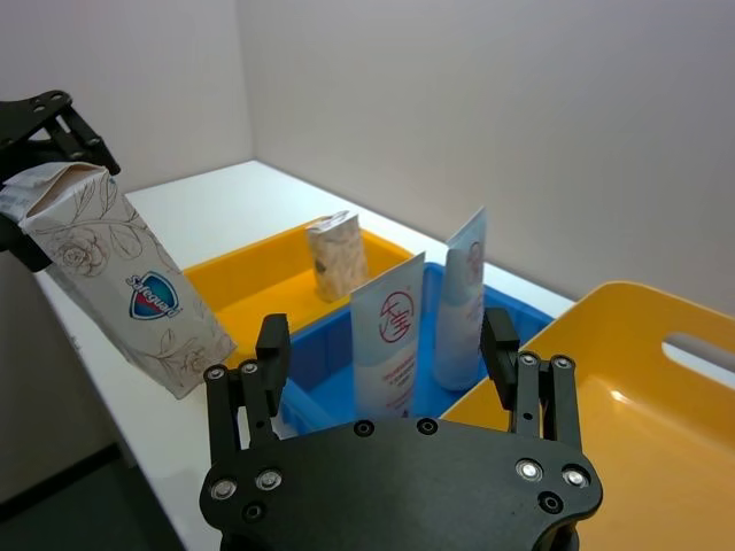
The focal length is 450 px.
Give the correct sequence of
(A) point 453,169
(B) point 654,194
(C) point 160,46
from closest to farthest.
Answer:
(B) point 654,194, (A) point 453,169, (C) point 160,46

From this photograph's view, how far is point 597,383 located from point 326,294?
31.2 cm

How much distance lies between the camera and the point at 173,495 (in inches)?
14.47

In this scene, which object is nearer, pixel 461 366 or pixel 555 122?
pixel 461 366

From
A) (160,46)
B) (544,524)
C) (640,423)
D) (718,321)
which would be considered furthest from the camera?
(160,46)

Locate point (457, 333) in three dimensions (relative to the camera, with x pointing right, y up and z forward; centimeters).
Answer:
(7.7, -5.2, 39.3)

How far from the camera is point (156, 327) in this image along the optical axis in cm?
18.8

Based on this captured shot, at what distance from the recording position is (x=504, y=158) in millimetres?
593

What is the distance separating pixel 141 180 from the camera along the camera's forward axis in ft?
3.06

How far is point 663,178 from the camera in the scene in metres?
0.47

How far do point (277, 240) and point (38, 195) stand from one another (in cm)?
42.0

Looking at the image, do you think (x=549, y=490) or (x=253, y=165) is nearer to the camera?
(x=549, y=490)

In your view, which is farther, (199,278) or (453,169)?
(453,169)

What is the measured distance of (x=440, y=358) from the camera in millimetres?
419

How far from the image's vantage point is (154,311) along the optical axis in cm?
18.5

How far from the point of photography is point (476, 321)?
0.40 metres

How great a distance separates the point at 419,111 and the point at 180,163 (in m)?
0.57

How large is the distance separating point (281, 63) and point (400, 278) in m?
0.69

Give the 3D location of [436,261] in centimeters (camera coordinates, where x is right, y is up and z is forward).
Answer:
(10.3, 1.9, 68.9)

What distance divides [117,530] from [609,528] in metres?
1.09

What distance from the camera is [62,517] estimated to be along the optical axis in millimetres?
1041

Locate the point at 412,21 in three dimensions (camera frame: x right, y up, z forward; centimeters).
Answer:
(5.9, 34.3, 60.9)

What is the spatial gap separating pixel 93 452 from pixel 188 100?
3.048 ft
